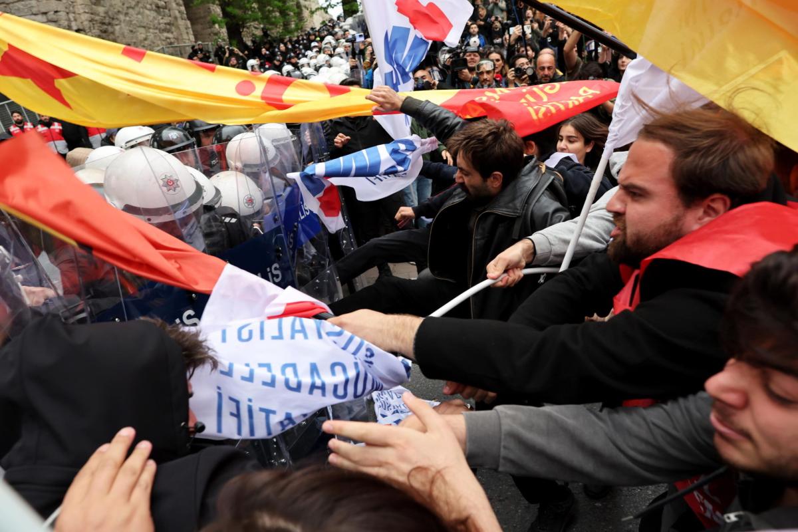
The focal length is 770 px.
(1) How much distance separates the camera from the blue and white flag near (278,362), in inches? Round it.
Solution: approximately 70 in
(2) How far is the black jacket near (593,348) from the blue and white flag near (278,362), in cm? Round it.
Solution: approximately 71 cm
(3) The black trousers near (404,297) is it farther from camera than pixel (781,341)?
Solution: yes
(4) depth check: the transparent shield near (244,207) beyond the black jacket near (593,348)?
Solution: yes
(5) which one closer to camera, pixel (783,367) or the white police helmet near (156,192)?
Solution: pixel (783,367)
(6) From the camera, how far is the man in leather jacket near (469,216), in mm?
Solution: approximately 2687 mm
